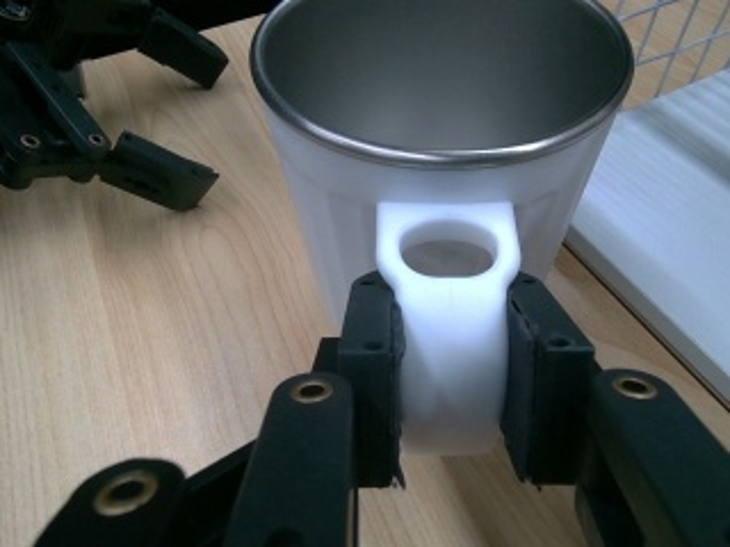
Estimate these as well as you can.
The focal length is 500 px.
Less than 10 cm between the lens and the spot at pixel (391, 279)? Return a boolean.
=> True
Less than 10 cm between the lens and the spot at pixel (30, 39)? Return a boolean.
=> False
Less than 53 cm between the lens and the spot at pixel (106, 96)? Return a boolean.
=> True
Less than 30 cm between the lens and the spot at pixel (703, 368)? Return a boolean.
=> True
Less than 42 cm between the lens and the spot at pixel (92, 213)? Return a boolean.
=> True
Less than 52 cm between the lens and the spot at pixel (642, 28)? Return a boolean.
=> True
